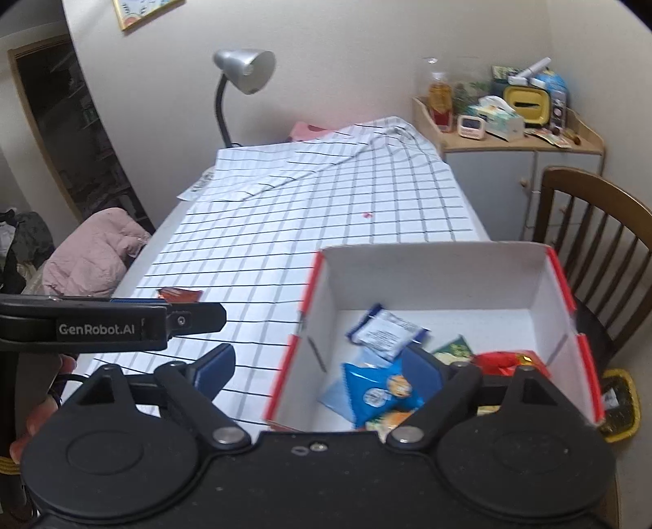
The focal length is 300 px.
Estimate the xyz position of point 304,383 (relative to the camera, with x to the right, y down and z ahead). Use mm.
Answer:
(-16, 108, 297)

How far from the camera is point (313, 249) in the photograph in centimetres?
54.8

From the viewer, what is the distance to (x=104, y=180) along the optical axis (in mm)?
2862

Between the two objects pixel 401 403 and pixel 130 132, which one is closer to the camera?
pixel 401 403

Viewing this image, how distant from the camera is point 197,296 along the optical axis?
519mm

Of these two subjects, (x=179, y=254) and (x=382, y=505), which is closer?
(x=382, y=505)

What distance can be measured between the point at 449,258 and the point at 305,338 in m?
0.186

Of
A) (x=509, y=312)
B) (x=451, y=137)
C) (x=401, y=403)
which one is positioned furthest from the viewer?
(x=451, y=137)

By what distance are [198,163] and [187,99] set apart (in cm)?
28.9

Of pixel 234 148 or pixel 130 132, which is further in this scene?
pixel 130 132

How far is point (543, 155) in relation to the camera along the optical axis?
64.9 cm

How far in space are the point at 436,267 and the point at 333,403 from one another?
198mm

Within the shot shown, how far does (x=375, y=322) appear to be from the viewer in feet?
1.244

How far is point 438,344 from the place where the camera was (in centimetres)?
35.1

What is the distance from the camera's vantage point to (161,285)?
22.83 inches

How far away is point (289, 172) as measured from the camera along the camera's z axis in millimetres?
813

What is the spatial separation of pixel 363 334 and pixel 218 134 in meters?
1.032

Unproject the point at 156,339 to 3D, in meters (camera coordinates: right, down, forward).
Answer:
(-0.077, 0.029, 0.126)

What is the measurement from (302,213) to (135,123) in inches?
38.53

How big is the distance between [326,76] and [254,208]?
0.580 meters

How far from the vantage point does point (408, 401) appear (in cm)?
27.7

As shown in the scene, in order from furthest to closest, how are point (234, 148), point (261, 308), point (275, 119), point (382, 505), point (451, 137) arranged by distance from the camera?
point (275, 119)
point (234, 148)
point (451, 137)
point (261, 308)
point (382, 505)

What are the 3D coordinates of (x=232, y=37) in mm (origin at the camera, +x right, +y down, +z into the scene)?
(-308, -839, 782)
